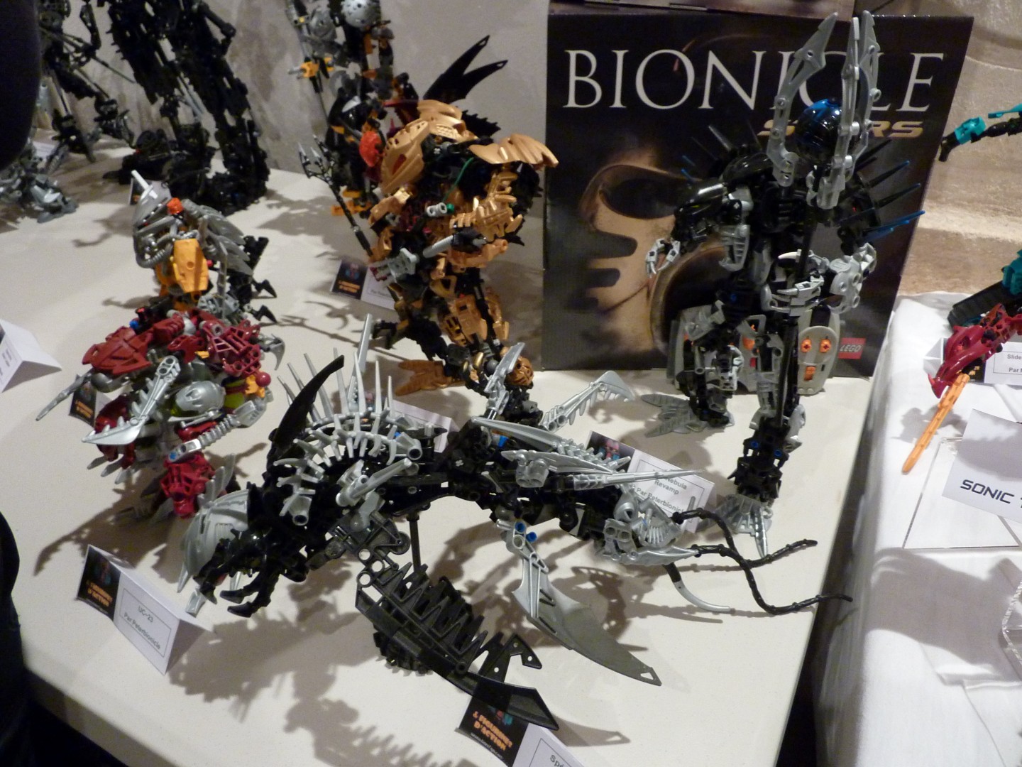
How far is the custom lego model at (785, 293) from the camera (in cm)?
45.2
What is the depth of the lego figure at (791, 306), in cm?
45.2
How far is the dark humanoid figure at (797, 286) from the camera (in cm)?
45.2
